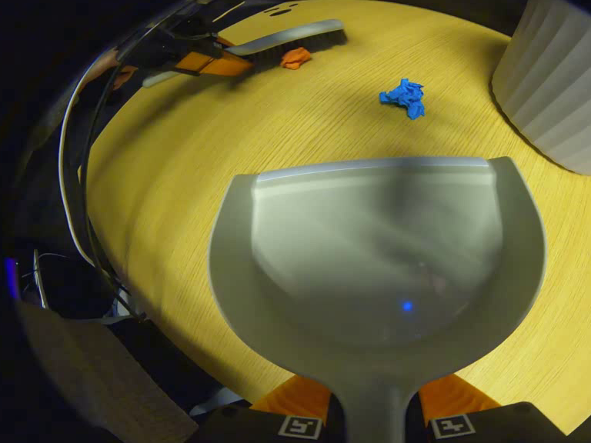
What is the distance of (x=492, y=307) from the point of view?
9.8cm

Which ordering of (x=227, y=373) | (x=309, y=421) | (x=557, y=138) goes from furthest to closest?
(x=227, y=373) → (x=557, y=138) → (x=309, y=421)

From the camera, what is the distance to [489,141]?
178 mm

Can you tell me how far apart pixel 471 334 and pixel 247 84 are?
1.322 ft

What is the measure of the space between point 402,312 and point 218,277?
0.120m

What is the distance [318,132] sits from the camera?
0.792ft

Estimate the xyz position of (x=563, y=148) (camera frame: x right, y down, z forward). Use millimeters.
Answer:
(232, -95, 114)

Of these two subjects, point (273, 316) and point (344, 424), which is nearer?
point (344, 424)

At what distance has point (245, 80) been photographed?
1.021ft

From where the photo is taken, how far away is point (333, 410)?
7.3 cm

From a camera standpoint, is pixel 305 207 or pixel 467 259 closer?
pixel 467 259

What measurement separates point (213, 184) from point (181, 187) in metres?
0.058

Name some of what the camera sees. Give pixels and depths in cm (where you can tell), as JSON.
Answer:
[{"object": "blue scrap", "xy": [405, 97], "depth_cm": 20.1}, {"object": "orange scrap", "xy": [295, 58]}, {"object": "bench", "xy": [171, 197], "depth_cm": 29.7}, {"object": "pan", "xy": [375, 258], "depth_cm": 15.6}]

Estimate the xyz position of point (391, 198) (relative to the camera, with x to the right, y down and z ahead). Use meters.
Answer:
(0.066, -0.019, 0.162)

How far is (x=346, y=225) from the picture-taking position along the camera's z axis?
16.9 cm

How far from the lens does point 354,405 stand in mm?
74

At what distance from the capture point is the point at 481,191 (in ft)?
0.446
